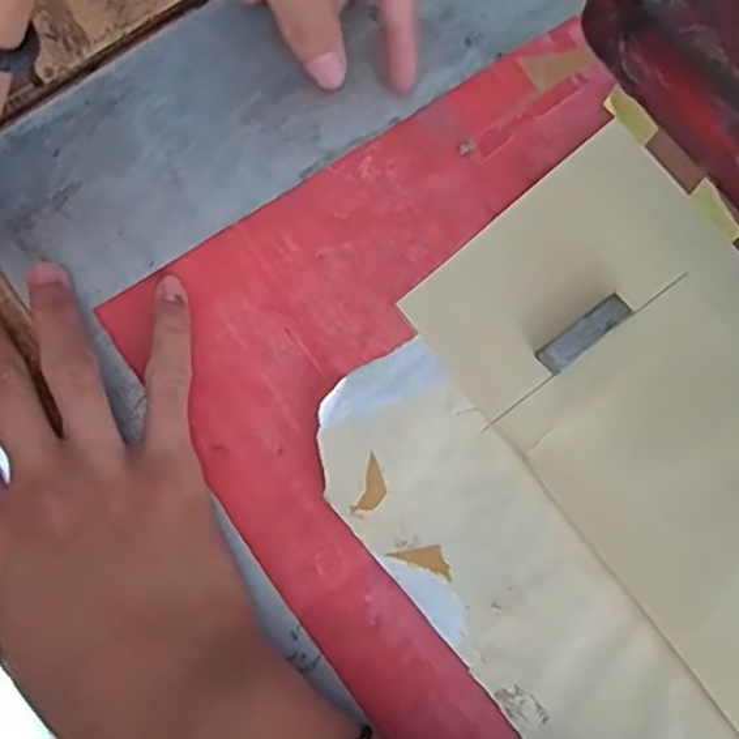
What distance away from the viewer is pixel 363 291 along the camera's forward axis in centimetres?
26.8

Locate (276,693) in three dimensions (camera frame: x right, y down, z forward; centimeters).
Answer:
(-2.7, 9.3, 21.0)

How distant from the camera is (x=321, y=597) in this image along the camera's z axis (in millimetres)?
247

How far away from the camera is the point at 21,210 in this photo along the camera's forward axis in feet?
0.902

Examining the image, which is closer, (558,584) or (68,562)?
(68,562)

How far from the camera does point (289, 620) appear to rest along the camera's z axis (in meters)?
0.246

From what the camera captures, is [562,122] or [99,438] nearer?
[99,438]

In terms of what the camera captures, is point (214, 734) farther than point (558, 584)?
No

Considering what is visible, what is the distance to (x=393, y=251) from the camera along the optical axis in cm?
27.1

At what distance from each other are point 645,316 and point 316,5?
6.23 inches

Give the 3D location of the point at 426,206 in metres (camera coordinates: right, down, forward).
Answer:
(0.021, -0.061, 0.275)

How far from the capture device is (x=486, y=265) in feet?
0.887

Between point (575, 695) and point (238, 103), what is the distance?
24.6cm

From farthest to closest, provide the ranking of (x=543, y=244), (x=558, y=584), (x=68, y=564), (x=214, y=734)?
(x=543, y=244) → (x=558, y=584) → (x=68, y=564) → (x=214, y=734)

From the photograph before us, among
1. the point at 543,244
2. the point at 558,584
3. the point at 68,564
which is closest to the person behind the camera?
the point at 68,564

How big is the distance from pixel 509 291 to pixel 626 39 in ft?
0.302

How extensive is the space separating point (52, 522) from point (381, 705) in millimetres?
120

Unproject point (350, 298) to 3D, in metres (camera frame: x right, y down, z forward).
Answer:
(-0.007, -0.026, 0.267)

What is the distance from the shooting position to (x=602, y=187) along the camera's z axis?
0.906 ft

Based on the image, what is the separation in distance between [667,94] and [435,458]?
133 mm

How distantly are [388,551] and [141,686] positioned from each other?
0.086m

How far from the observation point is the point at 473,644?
0.241m

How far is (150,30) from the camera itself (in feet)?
0.970
